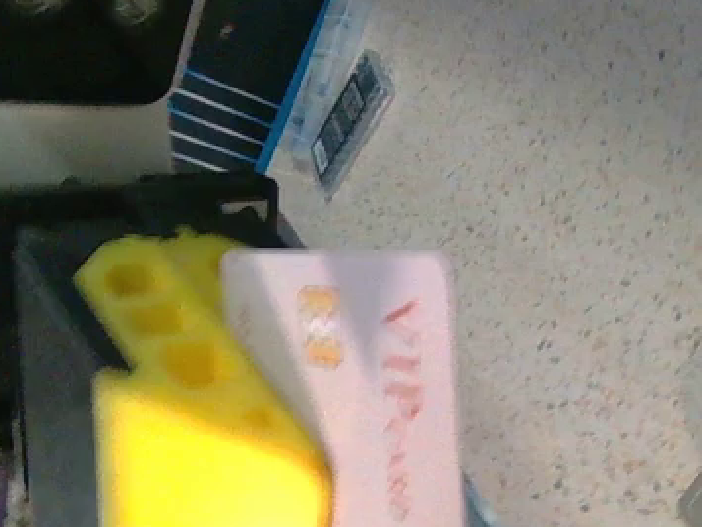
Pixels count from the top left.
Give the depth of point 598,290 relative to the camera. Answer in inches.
The camera is 11.5 in from point 598,290.
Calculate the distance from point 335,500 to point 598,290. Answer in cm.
Roughly 20.4 cm in a straight line.
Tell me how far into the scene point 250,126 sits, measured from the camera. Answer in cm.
72.6 cm from the camera.
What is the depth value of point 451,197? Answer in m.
0.405 m or so.
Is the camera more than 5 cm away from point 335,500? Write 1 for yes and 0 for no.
1
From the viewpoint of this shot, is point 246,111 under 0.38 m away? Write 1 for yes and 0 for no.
0
